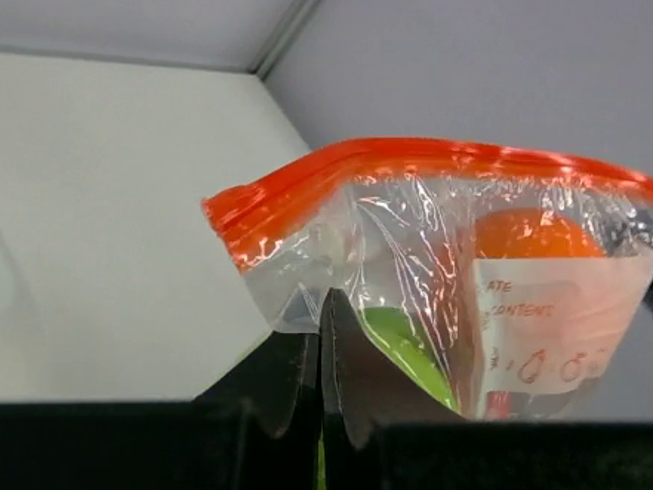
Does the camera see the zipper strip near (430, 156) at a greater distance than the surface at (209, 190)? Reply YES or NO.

NO

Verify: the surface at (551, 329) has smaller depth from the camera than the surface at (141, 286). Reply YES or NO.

YES

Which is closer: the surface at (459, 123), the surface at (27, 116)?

surface at (27, 116)

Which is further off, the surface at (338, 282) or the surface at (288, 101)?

surface at (288, 101)

